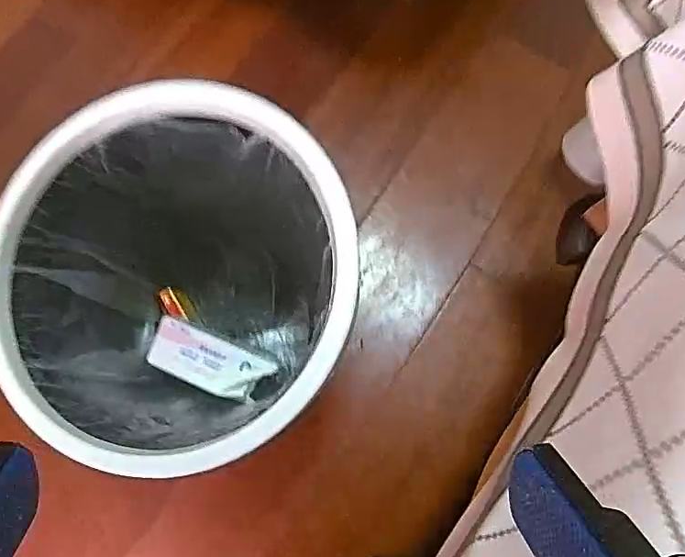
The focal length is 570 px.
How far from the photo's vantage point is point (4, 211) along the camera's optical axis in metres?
0.331

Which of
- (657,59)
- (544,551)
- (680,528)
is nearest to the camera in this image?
(544,551)

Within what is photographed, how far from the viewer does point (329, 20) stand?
68.3cm

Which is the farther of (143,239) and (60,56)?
(60,56)

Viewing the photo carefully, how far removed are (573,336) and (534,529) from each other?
23.5 centimetres

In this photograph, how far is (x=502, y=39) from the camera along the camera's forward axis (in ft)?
2.212

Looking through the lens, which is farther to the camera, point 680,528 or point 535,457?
point 680,528

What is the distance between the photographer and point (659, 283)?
23.2cm

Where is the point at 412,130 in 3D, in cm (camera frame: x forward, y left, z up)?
(64.0, -8.3, 17.0)

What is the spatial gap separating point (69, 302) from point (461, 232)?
40.4 cm

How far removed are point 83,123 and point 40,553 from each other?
1.579 feet

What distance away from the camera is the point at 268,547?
52.7 centimetres

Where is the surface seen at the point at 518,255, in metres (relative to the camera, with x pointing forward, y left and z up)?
(0.603, -0.194, 0.025)

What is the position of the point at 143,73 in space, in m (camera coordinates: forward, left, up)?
(0.668, 0.252, 0.267)

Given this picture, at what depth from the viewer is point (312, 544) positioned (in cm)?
52.9

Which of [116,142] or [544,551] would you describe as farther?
[116,142]

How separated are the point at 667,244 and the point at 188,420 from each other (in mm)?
352

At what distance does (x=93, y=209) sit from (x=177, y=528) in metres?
0.340

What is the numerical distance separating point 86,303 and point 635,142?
1.404ft

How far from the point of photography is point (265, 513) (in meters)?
0.536

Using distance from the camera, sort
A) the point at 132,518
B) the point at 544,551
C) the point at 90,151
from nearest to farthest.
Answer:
the point at 544,551, the point at 90,151, the point at 132,518

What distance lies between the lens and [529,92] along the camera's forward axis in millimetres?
654

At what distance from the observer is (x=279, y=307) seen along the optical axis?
570 mm
